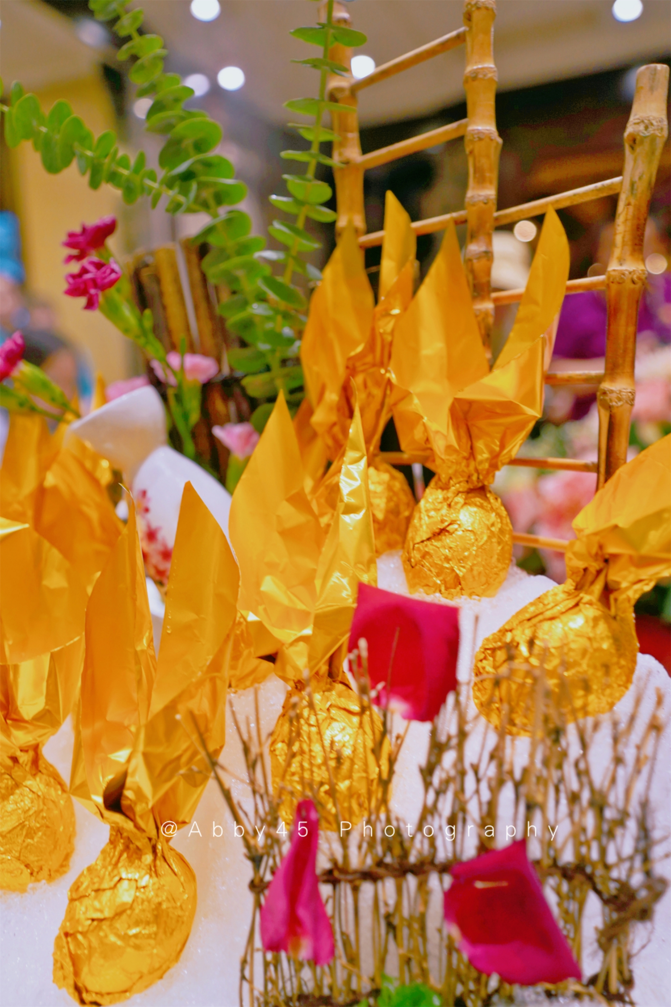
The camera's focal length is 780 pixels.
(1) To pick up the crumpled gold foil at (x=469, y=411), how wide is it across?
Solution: 5.2 cm.
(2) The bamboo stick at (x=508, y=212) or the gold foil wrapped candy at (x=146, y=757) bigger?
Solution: The gold foil wrapped candy.
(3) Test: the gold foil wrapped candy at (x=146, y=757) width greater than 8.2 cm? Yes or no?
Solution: No.
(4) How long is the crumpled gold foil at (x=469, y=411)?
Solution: 14.7 cm.
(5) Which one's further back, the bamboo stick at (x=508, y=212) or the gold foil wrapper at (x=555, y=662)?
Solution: The bamboo stick.
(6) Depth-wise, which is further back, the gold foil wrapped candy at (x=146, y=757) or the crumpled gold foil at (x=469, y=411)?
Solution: The crumpled gold foil.
